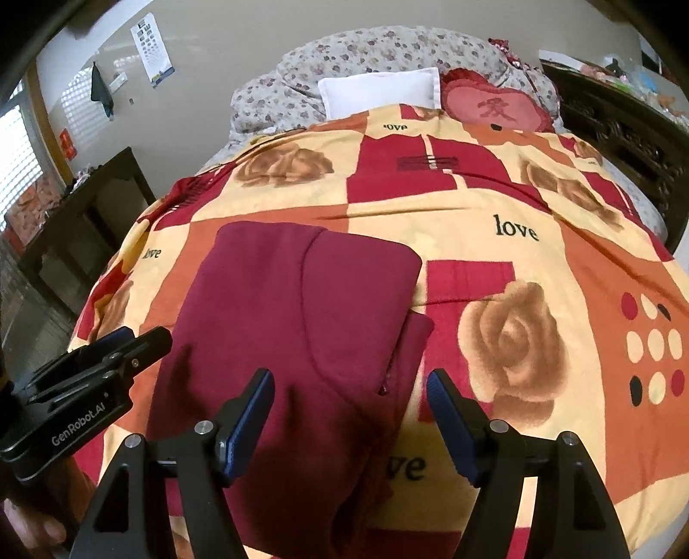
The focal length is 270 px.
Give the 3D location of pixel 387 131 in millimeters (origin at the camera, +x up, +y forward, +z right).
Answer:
(365, 469, 88)

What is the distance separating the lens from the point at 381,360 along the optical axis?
0.487 ft

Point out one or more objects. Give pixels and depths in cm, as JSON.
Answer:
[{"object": "bed cover", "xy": [537, 266], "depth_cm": 21.4}, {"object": "dark red cloth", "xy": [296, 309], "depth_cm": 17.1}]

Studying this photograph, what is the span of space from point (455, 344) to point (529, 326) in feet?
0.24

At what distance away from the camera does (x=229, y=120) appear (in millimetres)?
1059

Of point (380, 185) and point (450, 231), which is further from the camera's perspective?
point (380, 185)

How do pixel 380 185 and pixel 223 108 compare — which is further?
pixel 223 108

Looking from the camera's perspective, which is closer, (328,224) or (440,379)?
(440,379)

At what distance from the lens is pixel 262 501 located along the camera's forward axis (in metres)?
0.10

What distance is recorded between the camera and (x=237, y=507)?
94 millimetres

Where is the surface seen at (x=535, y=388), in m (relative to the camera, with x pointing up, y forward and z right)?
(-0.064, 0.158, 0.146)

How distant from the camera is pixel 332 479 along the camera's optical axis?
11.1 centimetres

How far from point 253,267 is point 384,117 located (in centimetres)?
52.3

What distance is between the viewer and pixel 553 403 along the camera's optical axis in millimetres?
146

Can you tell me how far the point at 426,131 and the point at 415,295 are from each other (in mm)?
425

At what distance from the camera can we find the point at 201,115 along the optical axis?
1.01 meters

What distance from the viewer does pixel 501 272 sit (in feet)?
0.72

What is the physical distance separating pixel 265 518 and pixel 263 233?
0.21 meters
